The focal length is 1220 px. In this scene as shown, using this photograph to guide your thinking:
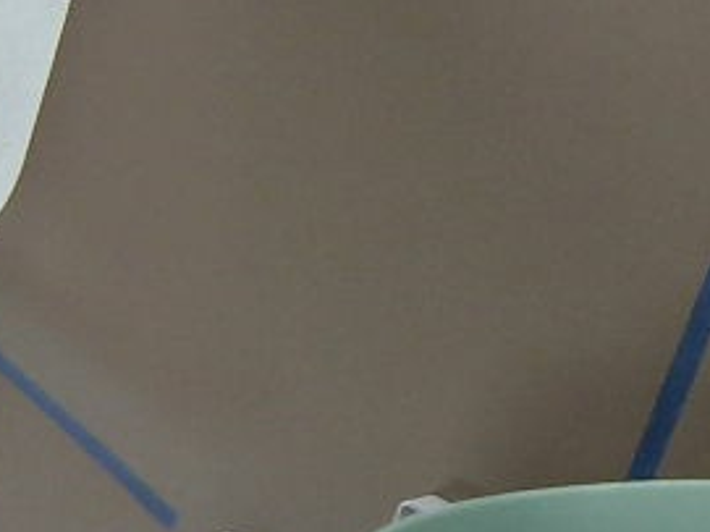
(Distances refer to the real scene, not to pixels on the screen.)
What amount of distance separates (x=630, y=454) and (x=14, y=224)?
39.2 centimetres

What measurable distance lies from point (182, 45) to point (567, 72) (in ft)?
0.735

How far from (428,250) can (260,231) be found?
0.098 m

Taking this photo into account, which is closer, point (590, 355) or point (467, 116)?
point (590, 355)

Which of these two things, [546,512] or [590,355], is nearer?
[546,512]

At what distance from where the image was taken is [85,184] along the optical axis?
0.647 meters

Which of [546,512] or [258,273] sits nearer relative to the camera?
[546,512]

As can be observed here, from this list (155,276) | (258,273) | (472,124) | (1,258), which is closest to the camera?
(472,124)

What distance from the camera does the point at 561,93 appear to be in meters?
0.443

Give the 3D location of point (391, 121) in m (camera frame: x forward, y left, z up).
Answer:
(0.502, -0.015, 0.059)

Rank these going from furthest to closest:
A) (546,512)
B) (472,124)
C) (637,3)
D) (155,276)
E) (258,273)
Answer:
1. (155,276)
2. (258,273)
3. (472,124)
4. (637,3)
5. (546,512)

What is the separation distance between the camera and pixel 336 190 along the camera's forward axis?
20.60 inches

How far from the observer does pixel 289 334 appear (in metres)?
0.544

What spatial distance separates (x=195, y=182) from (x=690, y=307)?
266 millimetres

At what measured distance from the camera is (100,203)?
63.7 cm

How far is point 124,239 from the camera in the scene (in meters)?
0.625

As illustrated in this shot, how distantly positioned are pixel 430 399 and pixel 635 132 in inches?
5.43

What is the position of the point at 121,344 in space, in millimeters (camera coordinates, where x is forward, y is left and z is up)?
(623, 111, -37)

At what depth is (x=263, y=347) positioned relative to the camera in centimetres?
55.4

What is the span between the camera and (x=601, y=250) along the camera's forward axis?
43.1cm

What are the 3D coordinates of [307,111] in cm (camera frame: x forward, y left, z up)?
(53.6, 2.0, 6.7)

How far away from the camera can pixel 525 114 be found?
17.89 inches

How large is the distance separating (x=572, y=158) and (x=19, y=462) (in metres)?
0.375
